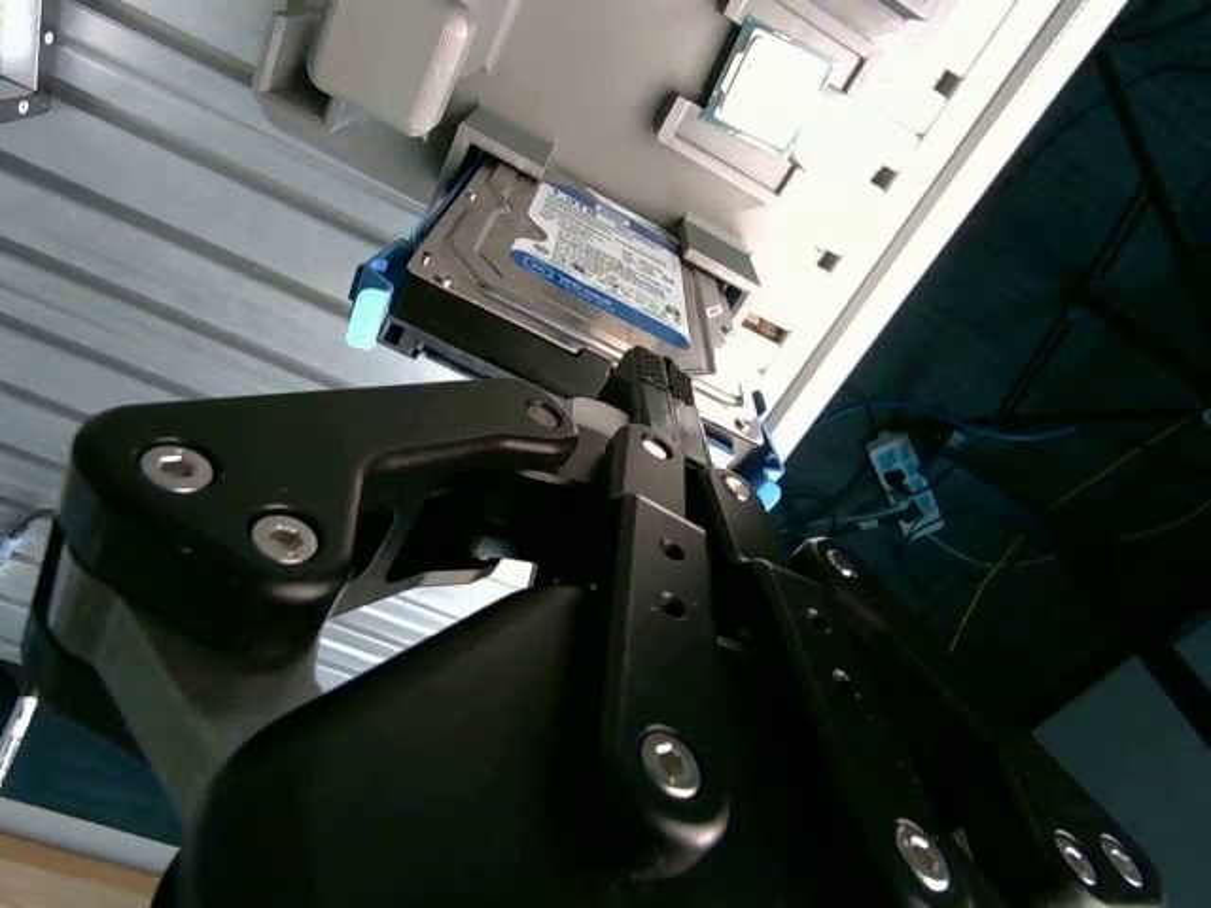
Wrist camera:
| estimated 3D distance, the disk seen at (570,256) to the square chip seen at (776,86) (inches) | 4.5 |
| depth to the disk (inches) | 9.0 |
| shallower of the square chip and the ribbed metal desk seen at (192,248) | square chip |
